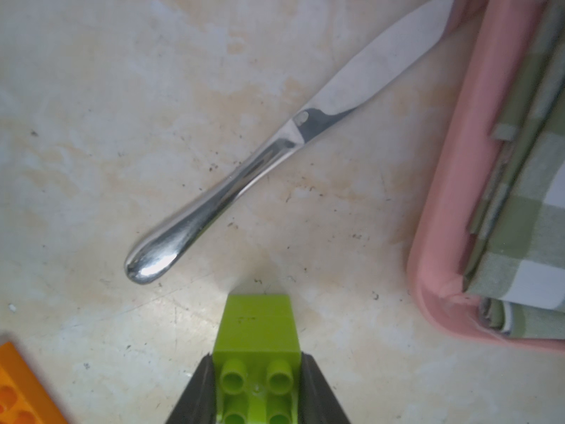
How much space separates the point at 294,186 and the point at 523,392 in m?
0.16

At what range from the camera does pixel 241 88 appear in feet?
0.29

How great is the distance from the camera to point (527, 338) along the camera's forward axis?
0.366 feet

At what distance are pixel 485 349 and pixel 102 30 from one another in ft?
0.68

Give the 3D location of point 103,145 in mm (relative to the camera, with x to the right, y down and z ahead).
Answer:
(-69, -24, 86)

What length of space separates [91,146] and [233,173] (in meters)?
0.06

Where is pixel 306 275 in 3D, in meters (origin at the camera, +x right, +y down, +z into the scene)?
(0.010, 0.027, 0.106)

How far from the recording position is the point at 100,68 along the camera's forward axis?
8.1 centimetres

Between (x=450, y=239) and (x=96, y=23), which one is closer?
(x=96, y=23)

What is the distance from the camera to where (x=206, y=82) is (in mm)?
86

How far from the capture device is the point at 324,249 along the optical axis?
0.10 meters

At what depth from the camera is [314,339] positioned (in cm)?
11.3

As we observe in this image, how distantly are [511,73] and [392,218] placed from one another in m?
0.06

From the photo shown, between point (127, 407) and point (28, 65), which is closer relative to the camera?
point (28, 65)

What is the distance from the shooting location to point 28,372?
0.326 ft

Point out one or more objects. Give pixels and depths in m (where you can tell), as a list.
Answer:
- green-checked cloth [548, 221]
- table knife [255, 177]: 0.095 m
- pink tray [438, 221]: 0.106 m
- lime green lego brick [257, 331]: 0.088 m

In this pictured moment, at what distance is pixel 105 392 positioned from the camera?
0.358 feet
